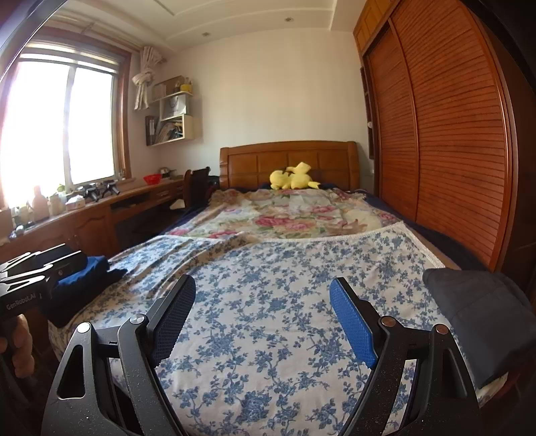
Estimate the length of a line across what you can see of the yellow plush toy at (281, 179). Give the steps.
Physical size: about 18.5 cm
Edge pixels: (269, 180), (289, 179)
Apparent size = sqrt((289 - 269)^2 + (180 - 179)^2) = 20 px
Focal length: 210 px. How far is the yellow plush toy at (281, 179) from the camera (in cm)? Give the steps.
Depth = focal length * physical size / apparent size = 210 * 18.5 / 20 = 194.2 cm
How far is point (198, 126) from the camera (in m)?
2.124
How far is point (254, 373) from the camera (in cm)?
29.9
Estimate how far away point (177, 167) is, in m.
2.317
